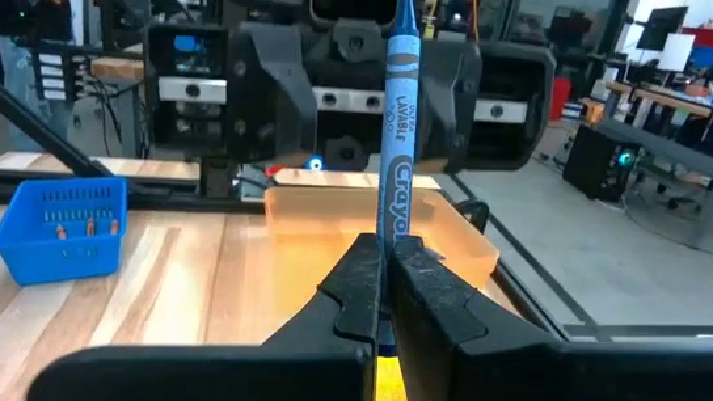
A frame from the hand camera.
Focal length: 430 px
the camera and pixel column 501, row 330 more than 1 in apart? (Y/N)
Y
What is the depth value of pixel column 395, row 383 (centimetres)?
35 cm
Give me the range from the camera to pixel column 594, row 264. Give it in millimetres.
2404 mm
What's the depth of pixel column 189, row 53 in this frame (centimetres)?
19 cm
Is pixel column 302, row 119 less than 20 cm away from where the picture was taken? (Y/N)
Y
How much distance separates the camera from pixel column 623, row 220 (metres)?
3.02 m
